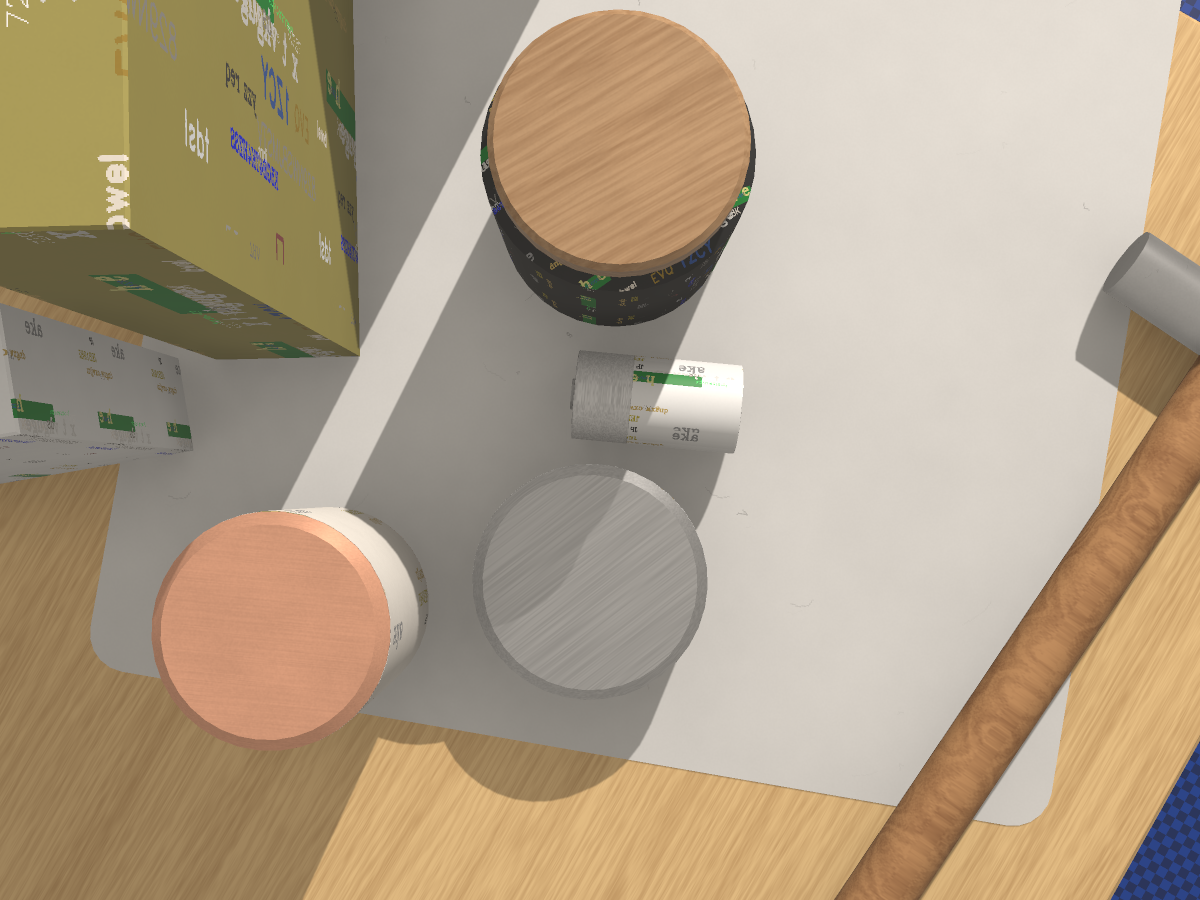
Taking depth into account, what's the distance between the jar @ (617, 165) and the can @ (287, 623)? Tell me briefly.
Approximately 17.2 centimetres.
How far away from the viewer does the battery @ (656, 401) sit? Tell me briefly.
Approximately 52.7 centimetres.
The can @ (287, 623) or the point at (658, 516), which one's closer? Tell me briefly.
The can @ (287, 623) is nearer the lens.
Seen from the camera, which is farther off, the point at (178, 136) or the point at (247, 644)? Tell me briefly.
The point at (247, 644) is further away.
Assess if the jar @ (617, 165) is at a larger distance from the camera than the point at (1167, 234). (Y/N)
N
